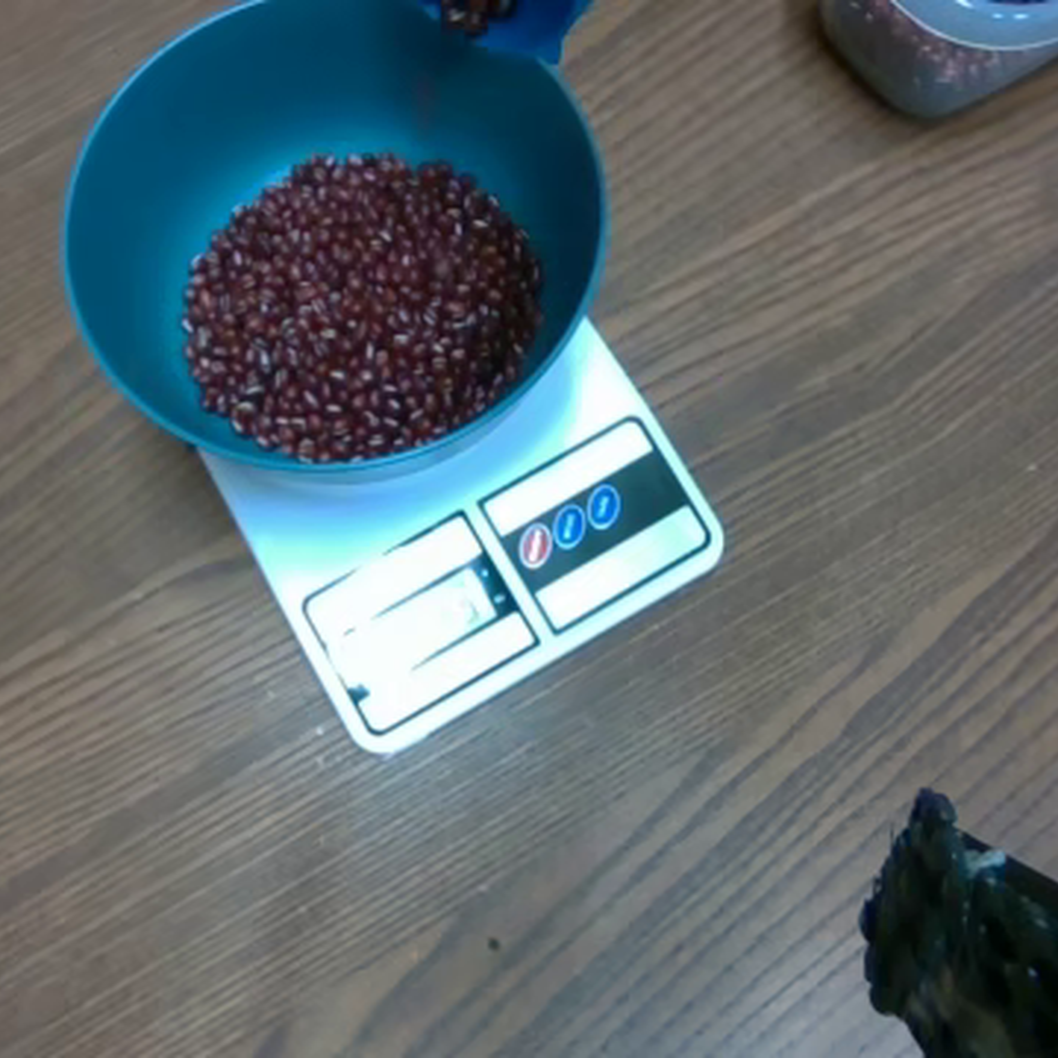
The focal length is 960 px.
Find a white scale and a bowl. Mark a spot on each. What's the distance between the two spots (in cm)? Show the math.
White scale: at (451, 571), depth ≈ 34.3 cm
Bowl: at (301, 77), depth ≈ 33.4 cm
Difference in the image plane ≈ 18.2 cm
Depth difference = 34.3 - 33.4 = 0.9 cm
Straight-line distance = √(difference in the image plane² + depth difference²) = √(18.2² + 0.9²) = 18.2 cm
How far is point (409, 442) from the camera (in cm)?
32.1
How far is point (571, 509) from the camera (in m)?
0.35
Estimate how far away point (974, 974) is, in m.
0.08
